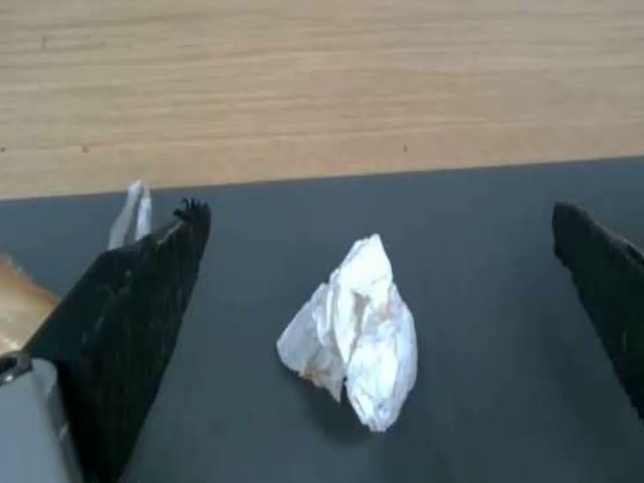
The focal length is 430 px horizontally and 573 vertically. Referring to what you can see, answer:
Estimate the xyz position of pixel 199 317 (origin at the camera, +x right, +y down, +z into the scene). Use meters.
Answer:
(-0.053, 0.024, 0.192)

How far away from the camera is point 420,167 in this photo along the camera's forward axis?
25.4 cm

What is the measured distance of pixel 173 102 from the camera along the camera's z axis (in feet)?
0.910

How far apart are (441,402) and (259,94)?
0.618 feet

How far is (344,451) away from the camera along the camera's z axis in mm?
165

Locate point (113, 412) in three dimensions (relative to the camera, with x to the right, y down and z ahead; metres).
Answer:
(-0.038, 0.023, 0.082)

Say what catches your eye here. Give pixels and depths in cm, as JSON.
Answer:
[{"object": "tissue", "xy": [354, 332], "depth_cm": 14.7}]

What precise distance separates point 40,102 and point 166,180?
0.101 metres

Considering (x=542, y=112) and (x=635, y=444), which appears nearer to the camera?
(x=635, y=444)

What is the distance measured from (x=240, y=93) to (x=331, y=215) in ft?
0.344

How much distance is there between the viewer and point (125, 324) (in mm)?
87

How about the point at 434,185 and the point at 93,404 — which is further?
the point at 434,185

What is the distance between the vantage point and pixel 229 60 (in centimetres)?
30.4

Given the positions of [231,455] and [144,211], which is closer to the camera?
[231,455]

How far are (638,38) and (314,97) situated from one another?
0.307 m

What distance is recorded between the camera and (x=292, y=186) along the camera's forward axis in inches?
9.33

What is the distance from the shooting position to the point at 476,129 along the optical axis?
27.7 centimetres

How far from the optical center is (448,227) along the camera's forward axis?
22.5 cm
